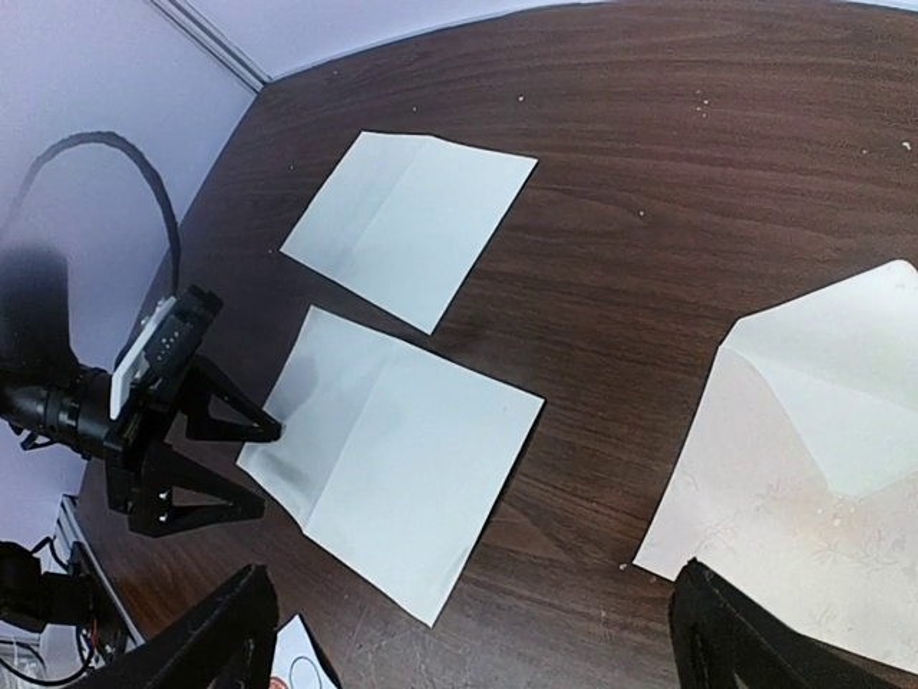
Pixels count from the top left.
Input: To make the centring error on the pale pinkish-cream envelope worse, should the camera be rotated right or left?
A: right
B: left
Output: B
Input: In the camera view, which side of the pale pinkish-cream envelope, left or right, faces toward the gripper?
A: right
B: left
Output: B
